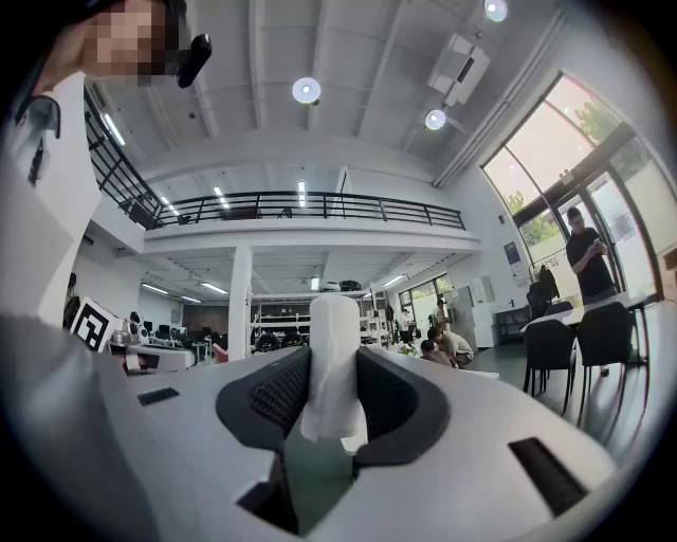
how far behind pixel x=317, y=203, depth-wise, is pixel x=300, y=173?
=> Estimated 197 cm.
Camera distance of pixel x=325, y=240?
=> That's 264 cm.
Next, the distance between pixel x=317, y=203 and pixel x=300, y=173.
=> Roughly 302 cm in a straight line.
